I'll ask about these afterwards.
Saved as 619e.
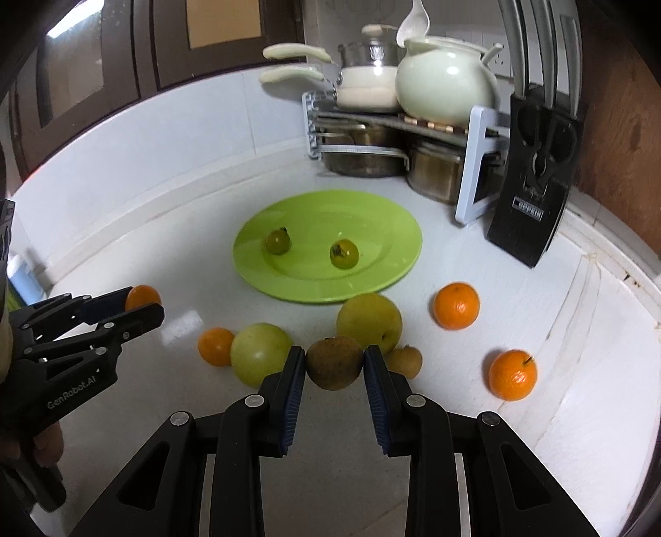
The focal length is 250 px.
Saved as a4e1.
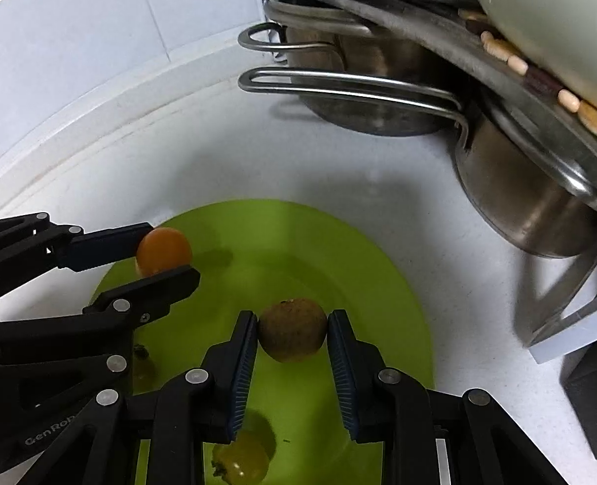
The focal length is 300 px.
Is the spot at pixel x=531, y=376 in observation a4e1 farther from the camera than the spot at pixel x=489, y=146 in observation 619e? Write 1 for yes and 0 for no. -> 0
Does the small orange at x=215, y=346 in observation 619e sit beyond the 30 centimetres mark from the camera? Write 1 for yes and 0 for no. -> 0
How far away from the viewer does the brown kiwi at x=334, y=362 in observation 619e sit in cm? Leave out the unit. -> 11.1
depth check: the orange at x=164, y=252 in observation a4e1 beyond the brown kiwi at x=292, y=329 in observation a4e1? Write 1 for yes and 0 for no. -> 1
